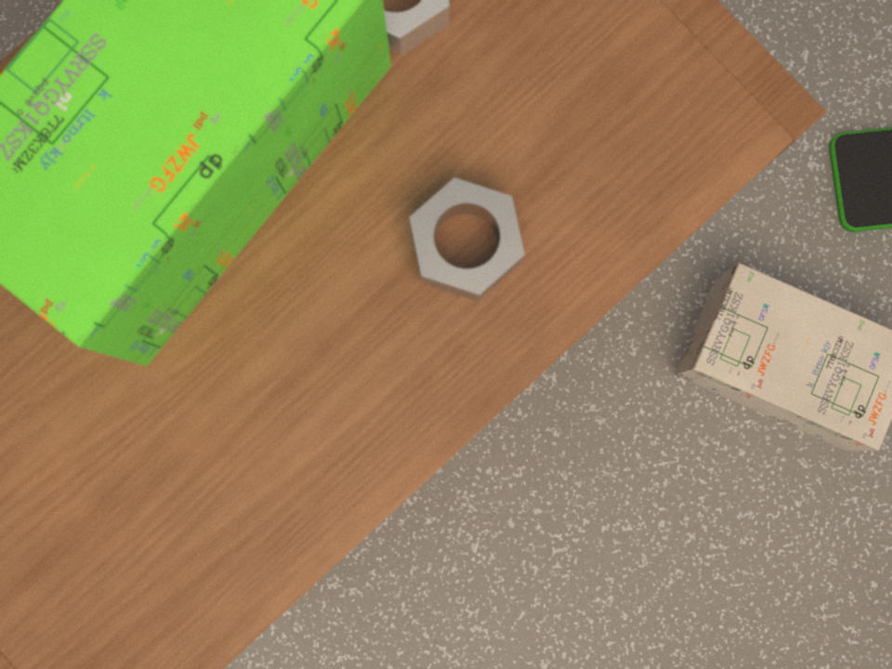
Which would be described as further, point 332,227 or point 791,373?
point 791,373

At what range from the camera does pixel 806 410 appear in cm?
74.7

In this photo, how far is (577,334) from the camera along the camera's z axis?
378mm

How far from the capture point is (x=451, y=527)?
0.803 m

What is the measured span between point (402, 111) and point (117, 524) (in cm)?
15.9

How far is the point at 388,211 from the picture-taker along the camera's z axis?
1.251ft

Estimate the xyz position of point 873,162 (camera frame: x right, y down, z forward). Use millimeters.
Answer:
(294, -119, 820)

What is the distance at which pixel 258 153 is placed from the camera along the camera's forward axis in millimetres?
326

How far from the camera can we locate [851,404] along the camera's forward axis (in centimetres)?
74.8

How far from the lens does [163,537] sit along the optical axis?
0.371 meters

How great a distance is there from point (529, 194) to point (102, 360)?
14.5 cm

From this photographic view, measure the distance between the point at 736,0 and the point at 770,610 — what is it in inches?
16.62

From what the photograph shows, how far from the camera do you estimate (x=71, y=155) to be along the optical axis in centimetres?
30.9

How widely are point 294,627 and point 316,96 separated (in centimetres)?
53.4

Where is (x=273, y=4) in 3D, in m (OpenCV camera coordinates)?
(-0.045, -0.087, 0.313)

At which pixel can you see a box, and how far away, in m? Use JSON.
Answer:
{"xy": [793, 359], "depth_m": 0.750}

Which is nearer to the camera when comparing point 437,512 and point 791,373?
point 791,373

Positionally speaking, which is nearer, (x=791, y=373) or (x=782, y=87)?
(x=782, y=87)
